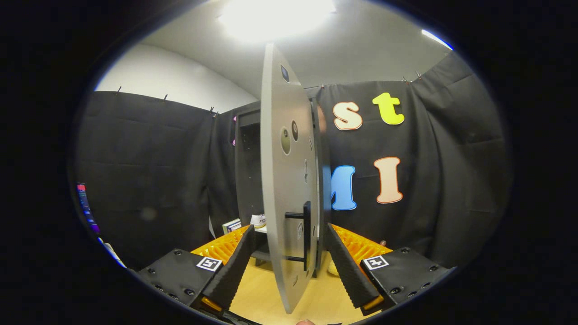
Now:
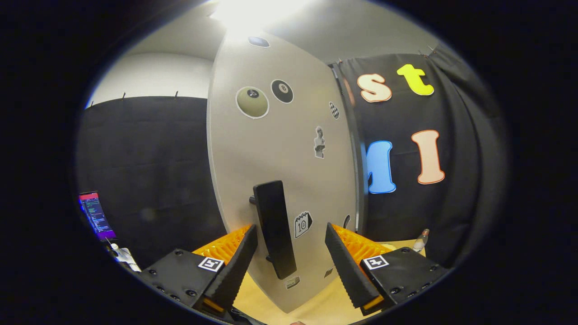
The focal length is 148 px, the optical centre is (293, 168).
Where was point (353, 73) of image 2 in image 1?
[331, 100]
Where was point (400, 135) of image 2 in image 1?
[364, 161]
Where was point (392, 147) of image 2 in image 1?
[355, 171]
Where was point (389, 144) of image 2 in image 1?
[352, 169]
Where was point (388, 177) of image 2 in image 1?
[349, 196]
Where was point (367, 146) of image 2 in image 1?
[333, 169]
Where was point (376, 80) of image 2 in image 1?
[350, 108]
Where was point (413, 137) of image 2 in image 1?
[375, 163]
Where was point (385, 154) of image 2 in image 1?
[348, 177]
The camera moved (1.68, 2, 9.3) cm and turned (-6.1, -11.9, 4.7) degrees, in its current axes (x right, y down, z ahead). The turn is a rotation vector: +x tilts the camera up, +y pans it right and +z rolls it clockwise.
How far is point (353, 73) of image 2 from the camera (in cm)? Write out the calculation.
In image 1: (331, 100)
Lens distortion: too large to triangulate
Depth by eye: about 65.1 cm
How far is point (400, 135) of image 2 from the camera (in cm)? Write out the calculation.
In image 1: (364, 161)
Lens distortion: too large to triangulate
Depth by eye: about 55.8 cm
